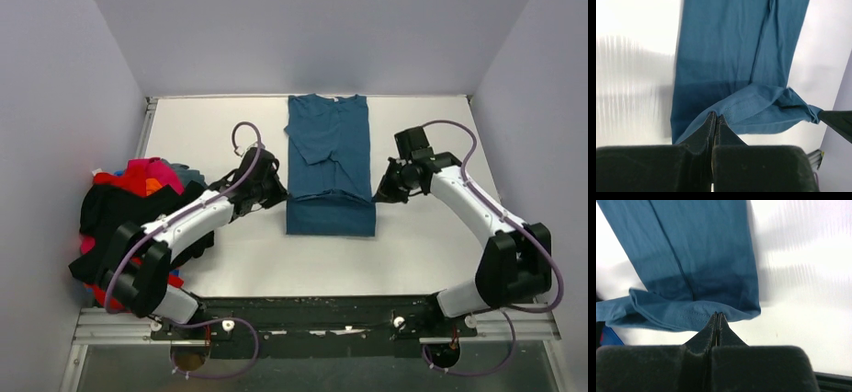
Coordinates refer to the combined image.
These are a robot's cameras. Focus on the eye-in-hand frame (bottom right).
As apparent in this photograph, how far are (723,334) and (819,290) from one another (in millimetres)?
167

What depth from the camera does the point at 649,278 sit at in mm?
308

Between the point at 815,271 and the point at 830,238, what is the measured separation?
1.60 inches

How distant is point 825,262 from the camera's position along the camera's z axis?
0.603 ft

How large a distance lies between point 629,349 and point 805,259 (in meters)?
0.20

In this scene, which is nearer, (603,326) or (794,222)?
(794,222)

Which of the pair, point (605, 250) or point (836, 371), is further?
point (605, 250)

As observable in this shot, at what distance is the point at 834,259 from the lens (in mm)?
179

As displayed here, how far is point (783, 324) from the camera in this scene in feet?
0.82

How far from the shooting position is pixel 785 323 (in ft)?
0.82

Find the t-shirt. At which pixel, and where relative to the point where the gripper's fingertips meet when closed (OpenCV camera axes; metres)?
[704,248], offset (-0.024, -0.090, 0.078)

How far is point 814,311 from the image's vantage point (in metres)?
0.22

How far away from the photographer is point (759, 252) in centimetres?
20.7

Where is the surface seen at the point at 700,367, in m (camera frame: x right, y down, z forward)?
(-0.008, 0.022, 0.049)

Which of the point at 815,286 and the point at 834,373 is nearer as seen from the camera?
the point at 815,286

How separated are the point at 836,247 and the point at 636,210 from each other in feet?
0.93

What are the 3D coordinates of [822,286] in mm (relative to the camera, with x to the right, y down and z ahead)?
(124, -14, 199)

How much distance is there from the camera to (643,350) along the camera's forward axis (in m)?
0.03
